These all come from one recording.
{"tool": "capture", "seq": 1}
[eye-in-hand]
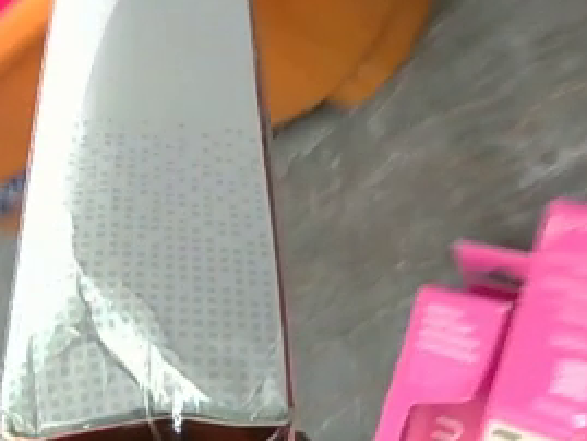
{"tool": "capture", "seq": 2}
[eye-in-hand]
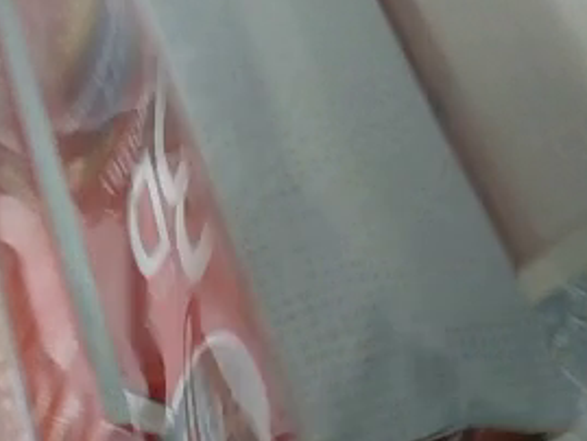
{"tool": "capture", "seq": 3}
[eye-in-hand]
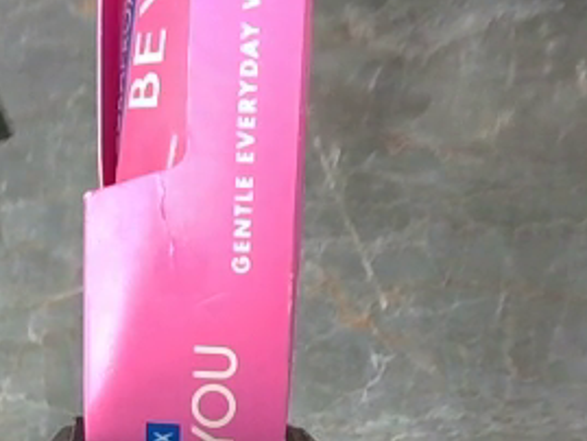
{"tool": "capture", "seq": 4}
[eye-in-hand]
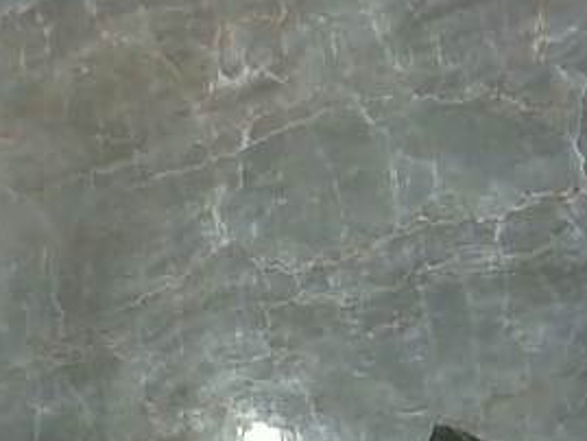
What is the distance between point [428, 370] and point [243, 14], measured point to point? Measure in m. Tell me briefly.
The distance of point [428, 370] from point [243, 14] is about 0.180m.
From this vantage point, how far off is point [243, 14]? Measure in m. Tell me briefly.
Point [243, 14] lies at roughly 0.399m from the camera.
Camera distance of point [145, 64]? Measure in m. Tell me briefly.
From the viewpoint of this photo, point [145, 64] is 0.410m away.
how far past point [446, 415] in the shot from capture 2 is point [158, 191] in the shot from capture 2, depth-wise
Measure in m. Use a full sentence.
Subtracting the depth of point [446, 415] in the shot from capture 2 from that of point [158, 191] in the shot from capture 2 gives 0.024m.
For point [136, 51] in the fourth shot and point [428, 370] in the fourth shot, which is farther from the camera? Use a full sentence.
In terms of distance to the camera, between point [136, 51] in the fourth shot and point [428, 370] in the fourth shot the larger belongs to point [136, 51] in the fourth shot.
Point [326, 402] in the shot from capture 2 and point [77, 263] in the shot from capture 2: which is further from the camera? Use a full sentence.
Ranking point [326, 402] in the shot from capture 2 and point [77, 263] in the shot from capture 2 by depth, the farther comes out as point [77, 263] in the shot from capture 2.
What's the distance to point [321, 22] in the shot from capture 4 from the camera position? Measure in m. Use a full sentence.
In camera coordinates, point [321, 22] in the shot from capture 4 has a depth of 0.385m.
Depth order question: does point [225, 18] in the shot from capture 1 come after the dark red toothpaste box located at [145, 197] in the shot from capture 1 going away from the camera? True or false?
true
